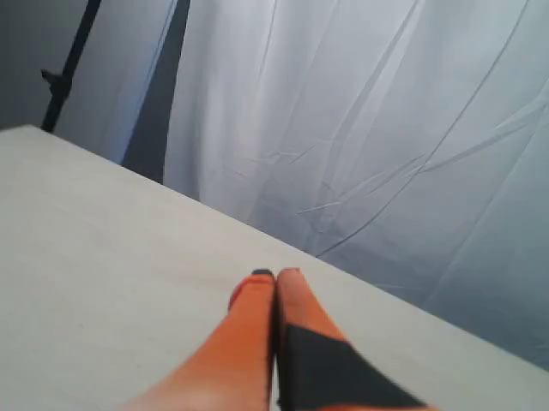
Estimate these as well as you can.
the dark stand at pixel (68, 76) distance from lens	60.6 centimeters
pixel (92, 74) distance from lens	84.9 centimeters
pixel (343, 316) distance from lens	57.5 centimeters
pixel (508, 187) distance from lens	75.9 centimeters
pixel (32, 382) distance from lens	30.1 centimeters
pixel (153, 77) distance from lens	82.2 centimeters
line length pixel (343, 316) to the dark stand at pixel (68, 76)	51.1 centimeters
